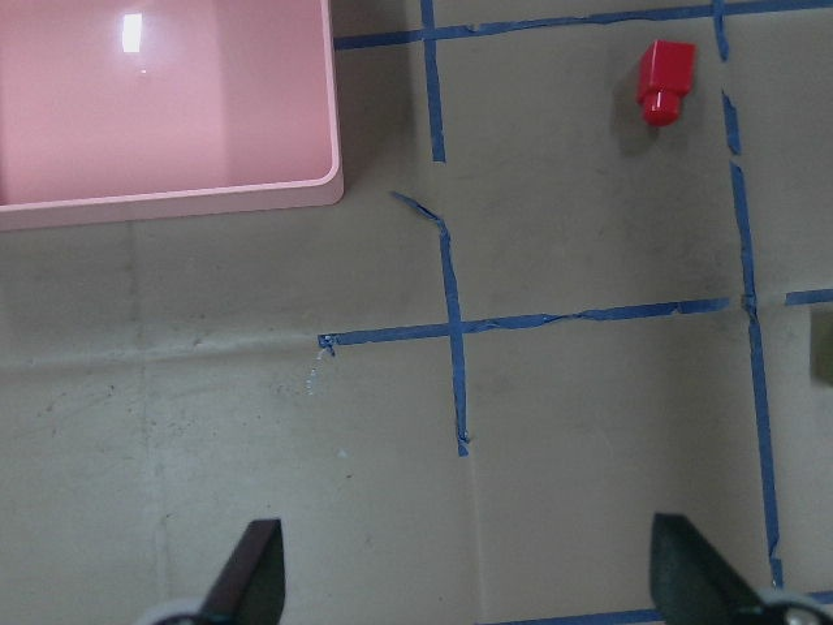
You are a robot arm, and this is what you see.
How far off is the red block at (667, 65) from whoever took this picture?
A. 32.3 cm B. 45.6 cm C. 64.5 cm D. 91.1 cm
B
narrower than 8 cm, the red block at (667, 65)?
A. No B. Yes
B
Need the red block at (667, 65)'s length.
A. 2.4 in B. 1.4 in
A
